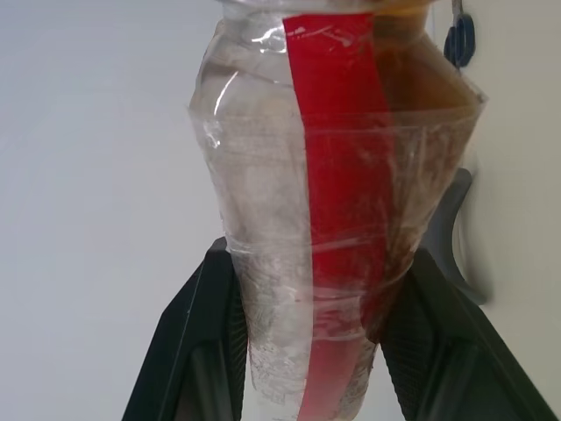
The distance from the camera to the spot at (290, 366) is 7.9 centimeters.
The distance from the camera to the spot at (209, 295) is 6.6 centimeters.
The distance from the camera to the spot at (497, 355) is 6.1 centimeters.
The distance from the camera to the spot at (259, 256) is 6.4 centimeters.
The distance from the camera to the spot at (178, 308) is 6.4 centimeters.
